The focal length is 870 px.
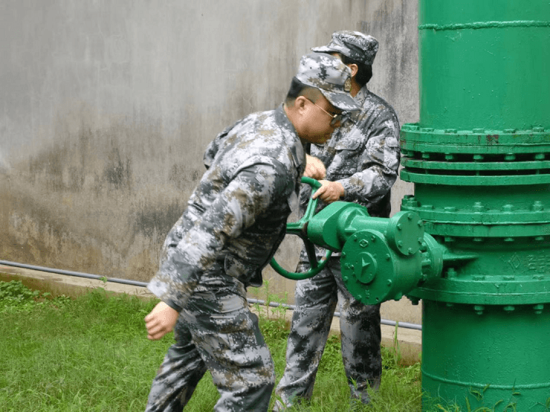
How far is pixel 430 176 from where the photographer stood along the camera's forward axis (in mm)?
3264

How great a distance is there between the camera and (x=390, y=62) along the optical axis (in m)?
5.55

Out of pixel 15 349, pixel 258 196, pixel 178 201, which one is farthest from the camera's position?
pixel 178 201

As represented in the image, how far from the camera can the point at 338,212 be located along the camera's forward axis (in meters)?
3.33

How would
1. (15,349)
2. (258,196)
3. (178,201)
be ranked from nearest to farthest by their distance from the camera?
(258,196) < (15,349) < (178,201)

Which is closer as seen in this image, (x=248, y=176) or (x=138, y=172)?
(x=248, y=176)

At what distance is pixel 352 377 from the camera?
14.1ft

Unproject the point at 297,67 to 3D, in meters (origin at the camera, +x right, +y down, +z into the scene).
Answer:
(0.15, -0.94, 5.88)

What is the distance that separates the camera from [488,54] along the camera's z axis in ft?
10.2

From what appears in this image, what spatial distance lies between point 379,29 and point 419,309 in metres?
1.81

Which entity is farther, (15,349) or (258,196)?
(15,349)

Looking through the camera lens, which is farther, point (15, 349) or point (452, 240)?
point (15, 349)

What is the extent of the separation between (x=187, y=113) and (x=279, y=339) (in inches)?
73.4

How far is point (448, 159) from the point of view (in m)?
3.21

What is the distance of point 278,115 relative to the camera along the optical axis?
3.26 metres

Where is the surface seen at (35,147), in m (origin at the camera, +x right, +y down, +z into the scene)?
(-2.05, -0.50, 7.44)

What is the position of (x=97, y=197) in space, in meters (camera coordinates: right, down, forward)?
(-1.45, -0.07, 7.11)

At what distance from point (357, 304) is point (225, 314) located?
110 centimetres

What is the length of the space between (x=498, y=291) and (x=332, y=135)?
1422 mm

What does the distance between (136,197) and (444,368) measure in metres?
3.97

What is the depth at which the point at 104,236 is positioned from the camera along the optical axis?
7.12 metres

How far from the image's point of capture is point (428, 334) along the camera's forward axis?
3.46m

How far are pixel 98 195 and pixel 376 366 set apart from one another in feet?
11.5
